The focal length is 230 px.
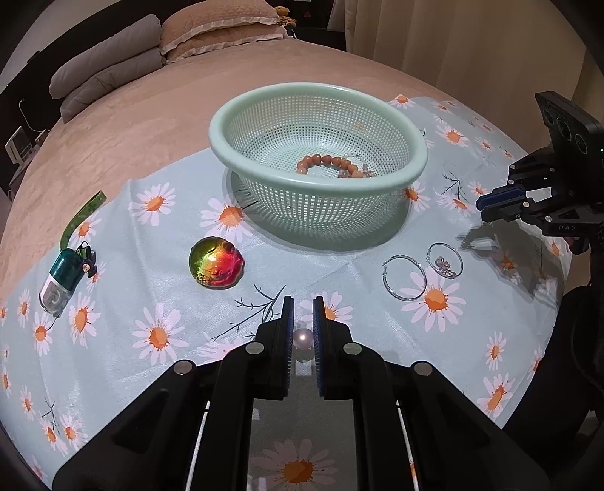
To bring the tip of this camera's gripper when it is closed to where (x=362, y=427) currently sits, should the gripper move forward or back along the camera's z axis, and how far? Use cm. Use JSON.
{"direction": "back", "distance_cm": 8.4}

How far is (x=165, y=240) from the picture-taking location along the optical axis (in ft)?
0.658

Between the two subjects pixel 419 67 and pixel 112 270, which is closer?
pixel 112 270

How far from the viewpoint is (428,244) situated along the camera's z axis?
0.709 feet

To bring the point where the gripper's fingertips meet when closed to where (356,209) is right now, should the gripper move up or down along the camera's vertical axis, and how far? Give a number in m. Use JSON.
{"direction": "up", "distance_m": 0.066}

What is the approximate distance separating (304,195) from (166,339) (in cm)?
15.9

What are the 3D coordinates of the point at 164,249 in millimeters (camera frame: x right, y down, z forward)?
(-131, 3, 196)

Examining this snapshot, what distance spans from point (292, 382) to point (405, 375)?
101mm

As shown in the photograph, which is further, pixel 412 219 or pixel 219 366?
pixel 412 219

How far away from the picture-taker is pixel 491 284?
0.187 metres

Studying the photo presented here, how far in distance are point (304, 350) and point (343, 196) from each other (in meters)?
0.111

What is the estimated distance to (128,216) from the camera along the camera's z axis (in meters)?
0.206

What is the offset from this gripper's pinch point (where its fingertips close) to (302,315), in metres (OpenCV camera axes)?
(0.001, 0.018, 0.043)

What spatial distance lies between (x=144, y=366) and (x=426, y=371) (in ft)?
0.643

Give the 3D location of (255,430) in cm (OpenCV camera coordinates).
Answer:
(-3.2, 12.9, 12.3)

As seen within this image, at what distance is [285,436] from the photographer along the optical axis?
0.399 ft

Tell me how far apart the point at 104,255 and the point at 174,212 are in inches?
4.06

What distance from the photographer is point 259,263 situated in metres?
0.197

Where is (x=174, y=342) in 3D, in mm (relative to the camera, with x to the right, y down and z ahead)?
(-102, 77, 156)

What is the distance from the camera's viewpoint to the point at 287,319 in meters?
0.101

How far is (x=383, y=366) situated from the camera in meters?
0.068

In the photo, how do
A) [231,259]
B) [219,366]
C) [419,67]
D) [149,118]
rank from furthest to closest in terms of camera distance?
[419,67], [149,118], [231,259], [219,366]

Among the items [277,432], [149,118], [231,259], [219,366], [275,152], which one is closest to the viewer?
[219,366]

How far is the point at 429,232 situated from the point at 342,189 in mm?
140

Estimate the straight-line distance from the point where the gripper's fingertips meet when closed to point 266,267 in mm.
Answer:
73

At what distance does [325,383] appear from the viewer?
68 mm

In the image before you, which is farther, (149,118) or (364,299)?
(149,118)
